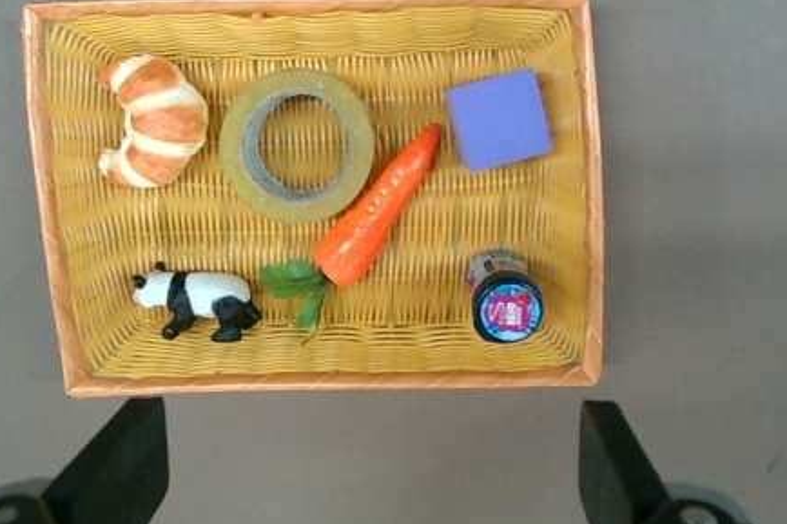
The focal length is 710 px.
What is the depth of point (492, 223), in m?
0.558
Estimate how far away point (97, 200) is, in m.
0.539
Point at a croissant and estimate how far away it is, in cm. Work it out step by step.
Pixel: (160, 100)
Edge pixels: (153, 57), (153, 185)
Size in the image = 185 - 57 = 128 px
Actual size ≈ 9.4 cm
Depth = focal length × actual size / size in the image = 710 × 9.4 / 128 = 52.1 cm
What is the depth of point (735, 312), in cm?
57.8
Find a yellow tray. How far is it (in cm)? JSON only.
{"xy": [398, 330], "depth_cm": 56.1}
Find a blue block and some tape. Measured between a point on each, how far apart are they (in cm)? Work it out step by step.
Blue block: at (497, 113), depth ≈ 48.9 cm
Tape: at (280, 203), depth ≈ 50.7 cm
Offset across the image ≈ 16.7 cm
Depth offset = 50.7 - 48.9 = 1.8 cm
Straight-line distance = √(offset across the image² + depth offset²) = √(16.7² + 1.8²) = 16.8 cm
